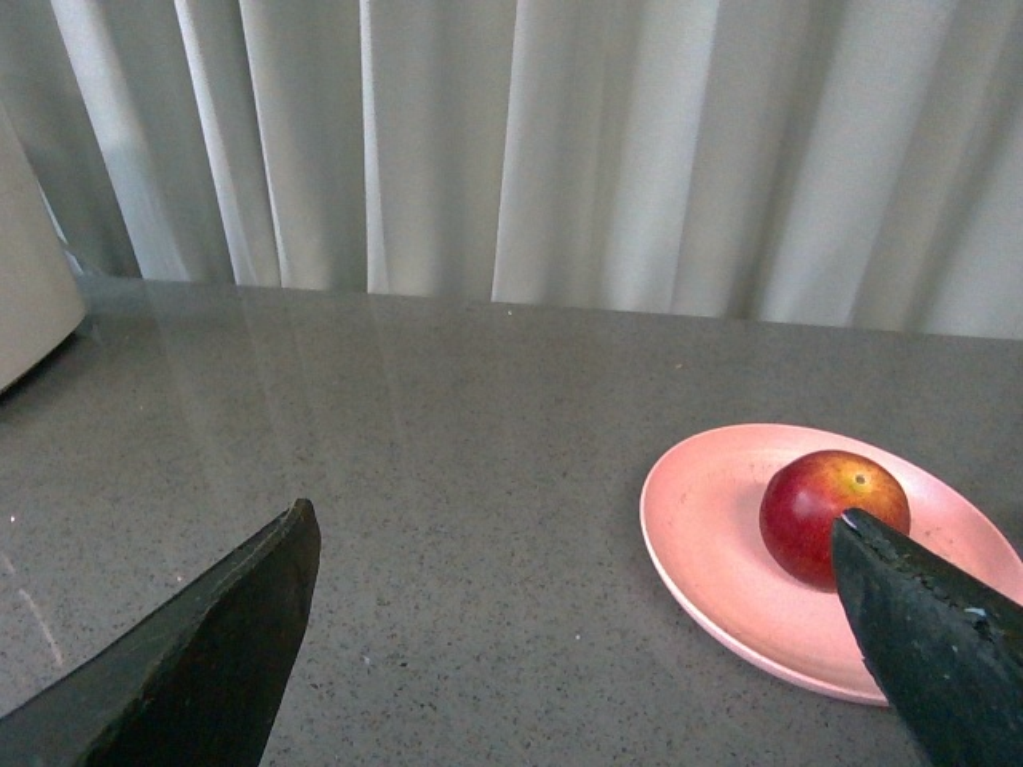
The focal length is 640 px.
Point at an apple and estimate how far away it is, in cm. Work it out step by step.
Pixel: (822, 483)
Endpoints: (772, 556), (885, 469)
Apparent size = sqrt((885 - 772)**2 + (556 - 469)**2) = 143 px
Real size ~ 8.1 cm
Distance = focal length * real size / apparent size = 640 * 8.1 / 143 = 36.3 cm
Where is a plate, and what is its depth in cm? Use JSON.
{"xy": [705, 486], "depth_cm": 46.0}
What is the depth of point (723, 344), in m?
0.663
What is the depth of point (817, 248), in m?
0.661
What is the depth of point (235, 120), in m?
0.664
